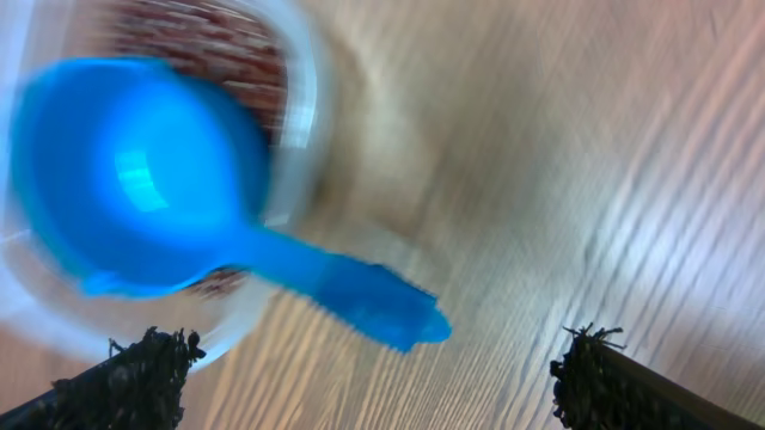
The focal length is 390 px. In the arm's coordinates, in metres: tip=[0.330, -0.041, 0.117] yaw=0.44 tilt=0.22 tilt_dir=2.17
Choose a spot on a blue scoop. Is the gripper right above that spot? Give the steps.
Blue scoop: pixel (139, 157)
Going straight down, the gripper lands at: (383, 287)
Gap right in the picture ≈ -0.116 m
Gap up in the picture ≈ 0.042 m
Picture right, in the arm's axes = (cos(yaw), sin(yaw)) = (cos(0.44), sin(0.44)) = (0.905, 0.426)
Picture up, in the arm's axes = (-sin(yaw), cos(yaw)) = (-0.426, 0.905)
Move = gap right * picture right + gap up * picture up = -0.116 * (0.905, 0.426) + 0.042 * (-0.426, 0.905) = (-0.123, -0.011) m
Goal = tip + move = (0.330, -0.041) + (-0.123, -0.011) = (0.207, -0.052) m
Length of the move = sqrt((-0.123)^2 + (-0.011)^2) = 0.123 m
Lined up (within 0.02 m)? 0.123 >= 0.02, so no
